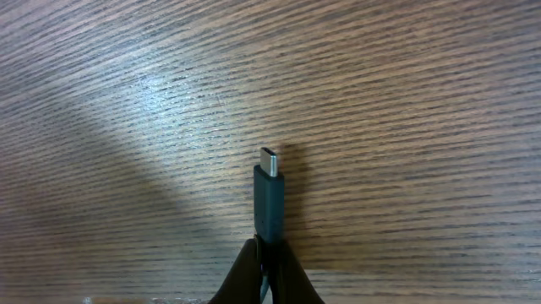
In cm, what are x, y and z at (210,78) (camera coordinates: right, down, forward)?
(-1.9, -2.4, 9.2)

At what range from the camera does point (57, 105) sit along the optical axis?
0.11 metres

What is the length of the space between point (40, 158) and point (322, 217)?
0.12 m

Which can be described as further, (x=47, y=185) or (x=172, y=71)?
(x=47, y=185)

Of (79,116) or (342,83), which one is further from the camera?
(79,116)

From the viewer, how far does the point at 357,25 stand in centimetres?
7.8

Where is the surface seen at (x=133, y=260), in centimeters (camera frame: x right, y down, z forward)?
(-5.8, 4.7, 11.7)

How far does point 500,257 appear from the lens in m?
0.08

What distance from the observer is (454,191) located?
0.263ft

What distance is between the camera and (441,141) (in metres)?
0.08

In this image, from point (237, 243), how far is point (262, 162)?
1.40 inches

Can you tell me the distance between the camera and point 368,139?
8.3cm

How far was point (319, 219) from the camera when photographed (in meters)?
0.09

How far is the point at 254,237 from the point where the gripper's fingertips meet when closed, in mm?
8

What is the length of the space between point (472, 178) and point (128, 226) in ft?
0.41

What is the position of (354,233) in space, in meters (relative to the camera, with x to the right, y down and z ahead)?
(0.029, 0.027, 0.090)

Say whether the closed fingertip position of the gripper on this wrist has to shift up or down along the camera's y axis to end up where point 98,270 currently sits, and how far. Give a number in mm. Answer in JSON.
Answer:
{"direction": "down", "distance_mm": 20}

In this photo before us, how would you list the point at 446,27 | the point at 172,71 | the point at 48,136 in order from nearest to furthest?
the point at 446,27
the point at 172,71
the point at 48,136

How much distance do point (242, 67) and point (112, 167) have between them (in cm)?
6.8

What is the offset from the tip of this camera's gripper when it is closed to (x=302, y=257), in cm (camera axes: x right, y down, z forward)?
(1.2, 0.3, 0.2)

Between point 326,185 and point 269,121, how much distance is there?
2.8 centimetres

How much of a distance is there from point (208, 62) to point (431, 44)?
0.218ft

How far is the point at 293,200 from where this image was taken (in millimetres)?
93

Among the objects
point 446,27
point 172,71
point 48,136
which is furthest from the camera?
point 48,136

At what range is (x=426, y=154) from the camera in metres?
0.08

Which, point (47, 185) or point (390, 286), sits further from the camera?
point (47, 185)

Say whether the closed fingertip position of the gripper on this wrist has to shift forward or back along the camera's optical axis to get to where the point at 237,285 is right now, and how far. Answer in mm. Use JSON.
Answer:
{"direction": "back", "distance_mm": 33}
